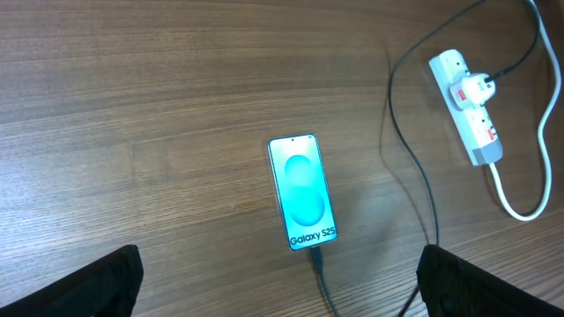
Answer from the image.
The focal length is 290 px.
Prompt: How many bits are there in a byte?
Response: Eight bits

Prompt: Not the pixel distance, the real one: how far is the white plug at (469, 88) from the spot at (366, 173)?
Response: 8.6 in.

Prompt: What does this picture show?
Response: It shows a small device with a teal, Galaxy-branded face lying on a brown wood-grain surface, with a white power strip and cables nearby.

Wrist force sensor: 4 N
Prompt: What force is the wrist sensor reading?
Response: The wrist force sensor reads 4 N.

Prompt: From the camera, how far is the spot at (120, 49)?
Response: 13.7 in.

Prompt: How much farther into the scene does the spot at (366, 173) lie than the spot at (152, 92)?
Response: 2.8 in.

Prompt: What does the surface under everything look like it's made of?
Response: Wood, or a wood-look material

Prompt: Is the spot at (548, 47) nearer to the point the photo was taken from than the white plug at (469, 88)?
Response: No.

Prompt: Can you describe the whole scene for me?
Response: A brown wood-grain surface fills most of the view, with a flat rectangular item with a teal face near the middle and a dark cable at its lower end. At the upper right, a white power strip has a white plug in it, and black and white cables curve around it. Two dark gripper fingers reach in from the bottom corners.

